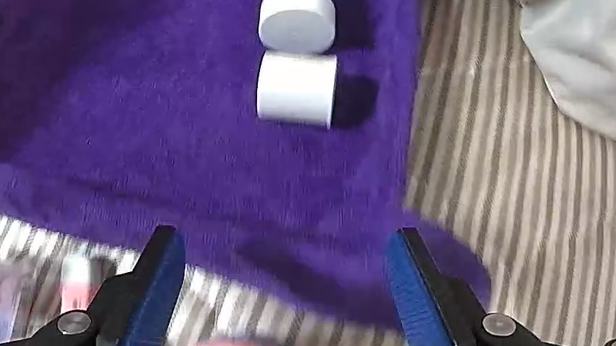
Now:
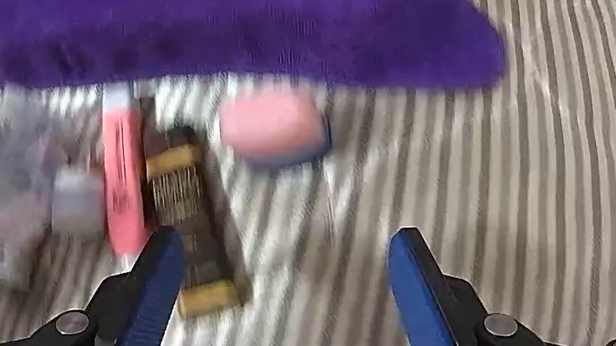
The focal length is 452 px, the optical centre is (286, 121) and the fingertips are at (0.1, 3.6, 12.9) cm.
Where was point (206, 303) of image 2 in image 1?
out of view
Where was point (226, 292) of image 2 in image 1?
out of view
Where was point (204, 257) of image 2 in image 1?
out of view
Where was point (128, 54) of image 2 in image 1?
[93, 215]
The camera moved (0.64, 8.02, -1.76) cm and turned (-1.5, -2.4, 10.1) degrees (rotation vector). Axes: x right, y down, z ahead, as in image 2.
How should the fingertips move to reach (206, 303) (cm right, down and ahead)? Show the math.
Same point in image 1: out of view, so can't triangulate
Depth ≈ 14.3 cm
Right of the camera ≈ -2.7 cm
Down from the camera ≈ 6.2 cm
From the fingertips = (right, down, depth) - fingertips = (-2.7, 6.2, 14.3) - (0.1, 3.6, 12.9) = (-2.8, 2.6, 1.4) cm
Between the fingers? no
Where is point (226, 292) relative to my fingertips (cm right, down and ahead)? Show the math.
Same point in image 1: out of view, so can't triangulate
Depth ≈ 14.4 cm
Right of the camera ≈ -2.0 cm
Down from the camera ≈ 5.8 cm
From the fingertips = (right, down, depth) - fingertips = (-2.0, 5.8, 14.4) - (0.1, 3.6, 12.9) = (-2.1, 2.2, 1.5) cm
Between the fingers? no
